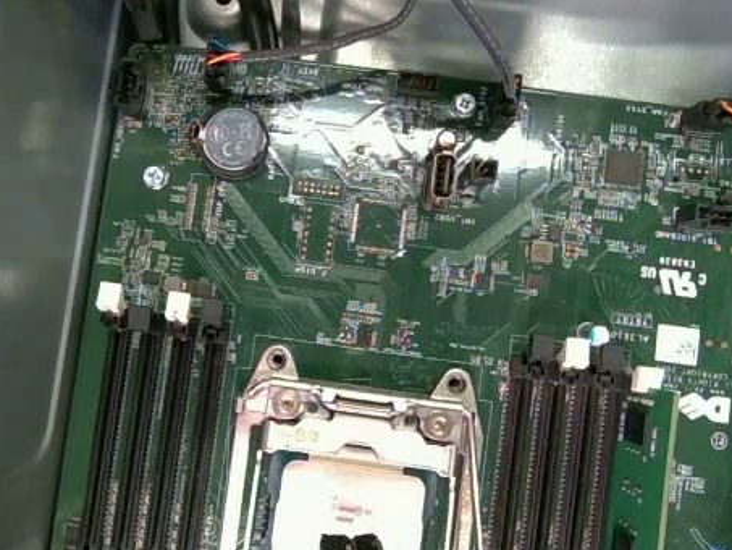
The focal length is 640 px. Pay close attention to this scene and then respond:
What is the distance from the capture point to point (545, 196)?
0.677ft

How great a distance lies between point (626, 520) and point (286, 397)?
10.2cm

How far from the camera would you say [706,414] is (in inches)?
8.00

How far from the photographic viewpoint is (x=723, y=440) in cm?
20.3

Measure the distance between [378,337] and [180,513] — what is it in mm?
82

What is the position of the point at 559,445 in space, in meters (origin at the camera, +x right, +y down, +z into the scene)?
(0.058, 0.051, 0.196)

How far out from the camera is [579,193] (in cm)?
20.7

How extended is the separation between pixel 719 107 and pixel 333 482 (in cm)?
15.6

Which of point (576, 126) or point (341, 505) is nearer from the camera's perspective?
point (341, 505)

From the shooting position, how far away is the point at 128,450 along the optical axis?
189mm

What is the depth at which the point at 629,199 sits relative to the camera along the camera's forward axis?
0.681 ft

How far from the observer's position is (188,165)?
20.1 centimetres

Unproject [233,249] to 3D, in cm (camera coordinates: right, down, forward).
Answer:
(-4.2, -0.8, 19.9)

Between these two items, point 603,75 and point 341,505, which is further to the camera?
point 603,75

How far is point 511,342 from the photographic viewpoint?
0.20 meters

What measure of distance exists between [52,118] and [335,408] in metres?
0.11

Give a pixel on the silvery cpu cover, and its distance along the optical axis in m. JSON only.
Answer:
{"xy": [349, 418], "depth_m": 0.191}
